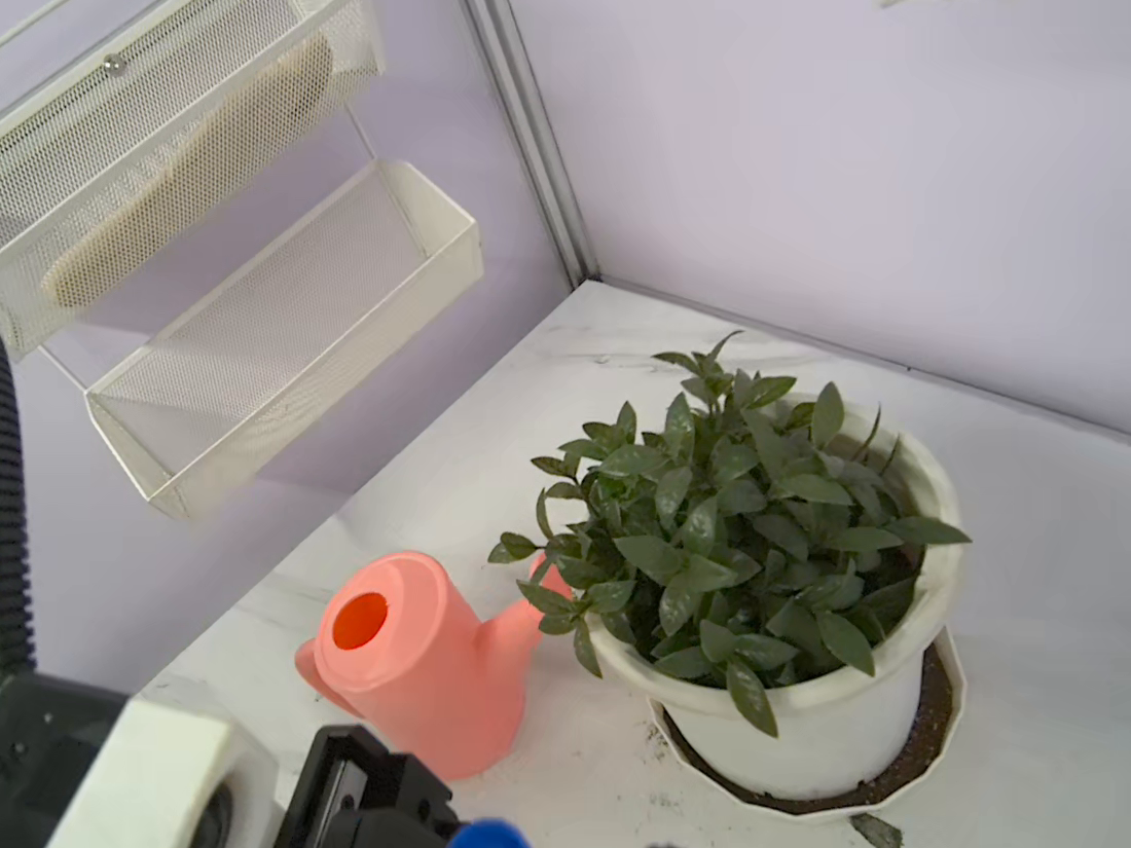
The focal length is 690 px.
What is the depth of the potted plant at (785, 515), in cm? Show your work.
Real span ≈ 15.3 cm
Edges: (647, 694), (863, 416)
Span in the image = √((863 - 647)² + (694 - 416)²) = 352 px
Depth = focal length · real span / span in the image = 690 · 15.3 / 352 = 30.0 cm
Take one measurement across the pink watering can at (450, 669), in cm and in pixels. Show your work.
Real span ≈ 14.2 cm
Edges: (332, 599), (522, 712)
Span in the image = √((522 - 332)² + (712 - 599)²) = 221 px
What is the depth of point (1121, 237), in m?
0.367
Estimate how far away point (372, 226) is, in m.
0.632
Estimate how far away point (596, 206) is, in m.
0.737
